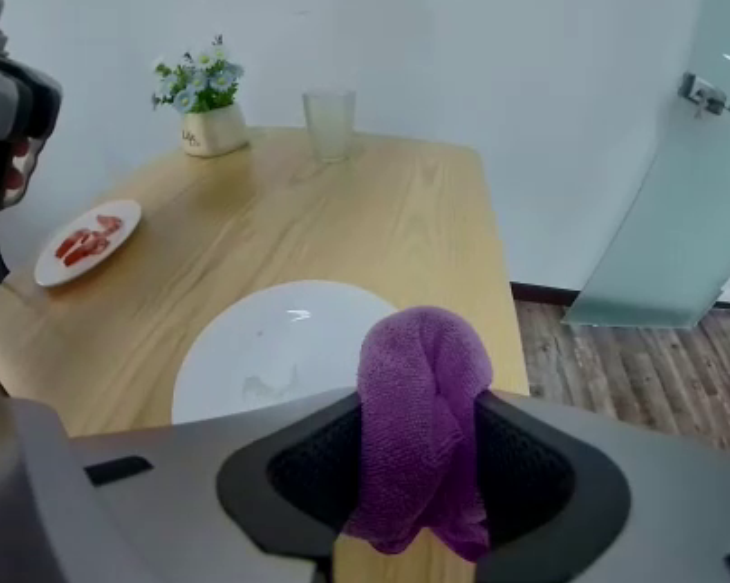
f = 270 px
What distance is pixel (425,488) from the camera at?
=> Depth: 3.5 inches.
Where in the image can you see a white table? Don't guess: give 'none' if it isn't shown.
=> none
